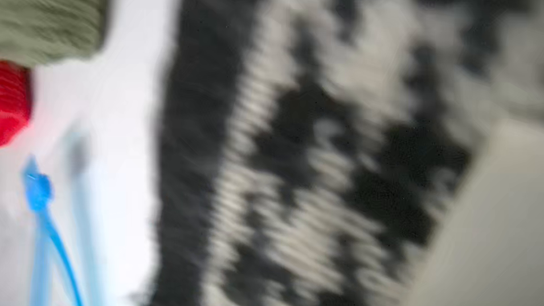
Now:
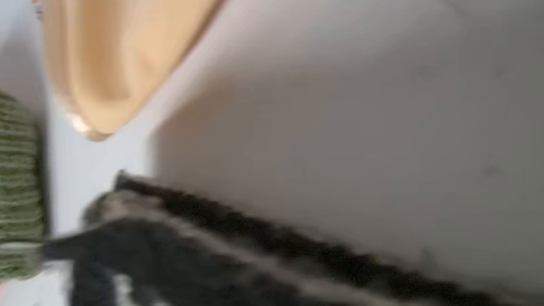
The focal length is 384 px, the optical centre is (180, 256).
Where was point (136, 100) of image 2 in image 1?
out of view
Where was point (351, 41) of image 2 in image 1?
out of view
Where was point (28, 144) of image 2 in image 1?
out of view
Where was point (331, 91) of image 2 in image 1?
out of view
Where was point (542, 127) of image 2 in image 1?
out of view
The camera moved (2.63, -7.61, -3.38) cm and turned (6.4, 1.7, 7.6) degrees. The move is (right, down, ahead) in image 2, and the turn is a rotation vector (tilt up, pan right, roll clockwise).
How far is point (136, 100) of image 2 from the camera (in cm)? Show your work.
Match in image 1: out of view, so can't triangulate
Estimated depth ≈ 12.1 cm
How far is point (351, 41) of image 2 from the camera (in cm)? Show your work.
Match in image 1: out of view, so can't triangulate
Estimated depth ≈ 8.7 cm
